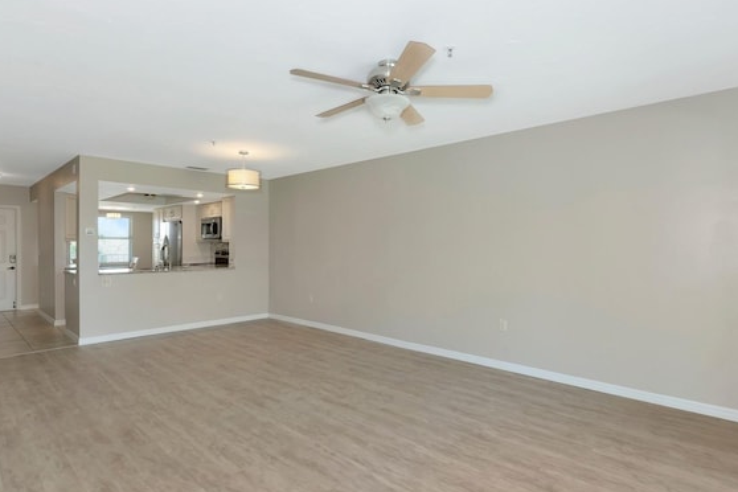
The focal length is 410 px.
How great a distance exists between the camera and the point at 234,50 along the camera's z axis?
2.61 metres

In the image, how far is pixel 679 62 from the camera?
288 centimetres

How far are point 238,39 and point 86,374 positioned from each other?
3.84 m

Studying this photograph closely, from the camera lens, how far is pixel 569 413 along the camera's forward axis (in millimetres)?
3404

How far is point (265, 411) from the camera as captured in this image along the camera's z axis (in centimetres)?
337

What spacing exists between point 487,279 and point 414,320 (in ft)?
3.93

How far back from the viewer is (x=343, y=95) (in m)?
3.37

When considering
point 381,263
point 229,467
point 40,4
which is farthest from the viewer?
point 381,263

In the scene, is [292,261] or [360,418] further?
[292,261]

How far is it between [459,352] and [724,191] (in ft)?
9.69

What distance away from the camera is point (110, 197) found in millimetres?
8435

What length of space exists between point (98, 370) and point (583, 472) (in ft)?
15.3

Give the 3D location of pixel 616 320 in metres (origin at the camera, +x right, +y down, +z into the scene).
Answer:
(2.31, 0.70, 3.84)

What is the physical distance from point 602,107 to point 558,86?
0.81 m

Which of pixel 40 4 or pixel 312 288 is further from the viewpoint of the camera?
pixel 312 288

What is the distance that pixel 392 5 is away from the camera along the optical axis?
84.4 inches

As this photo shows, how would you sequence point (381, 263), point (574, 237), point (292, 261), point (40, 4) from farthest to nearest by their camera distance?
point (292, 261) → point (381, 263) → point (574, 237) → point (40, 4)

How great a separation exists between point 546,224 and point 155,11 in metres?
3.80

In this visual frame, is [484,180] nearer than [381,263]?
Yes

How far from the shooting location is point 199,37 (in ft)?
8.03

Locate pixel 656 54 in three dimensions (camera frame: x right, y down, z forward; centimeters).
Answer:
(190, -126, 275)

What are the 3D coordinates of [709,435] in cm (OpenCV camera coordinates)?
(250, 140, 303)

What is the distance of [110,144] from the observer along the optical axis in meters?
4.97
